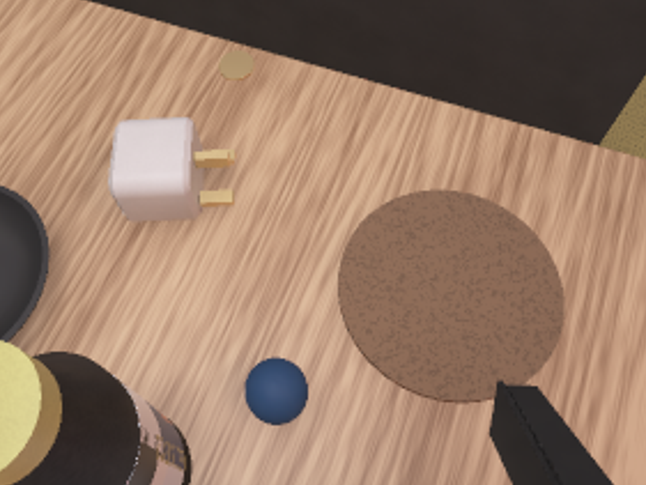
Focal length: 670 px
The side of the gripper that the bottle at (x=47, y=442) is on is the left.
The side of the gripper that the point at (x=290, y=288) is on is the right.
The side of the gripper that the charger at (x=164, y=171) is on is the left.
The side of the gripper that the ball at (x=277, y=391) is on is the right.
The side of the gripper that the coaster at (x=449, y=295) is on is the right.
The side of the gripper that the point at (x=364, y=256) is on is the right.
